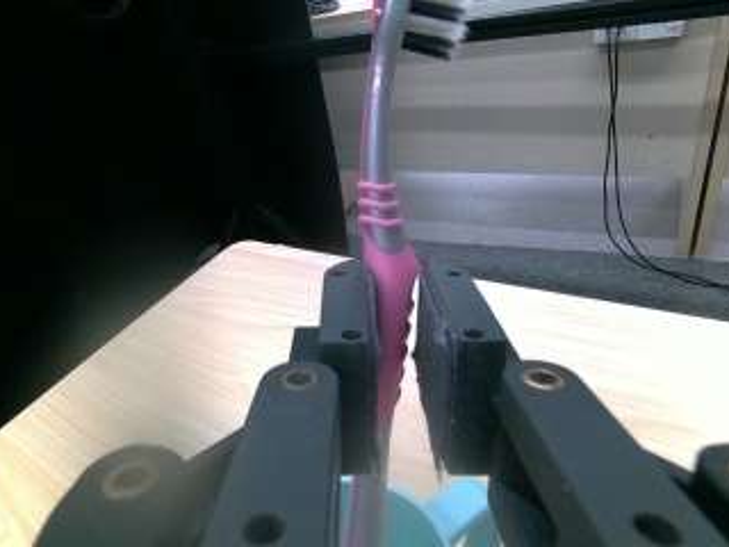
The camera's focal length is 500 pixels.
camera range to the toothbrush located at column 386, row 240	104 millimeters
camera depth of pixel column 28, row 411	420 millimeters
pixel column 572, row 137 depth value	1309 millimeters
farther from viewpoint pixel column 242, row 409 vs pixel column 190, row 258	pixel column 190, row 258
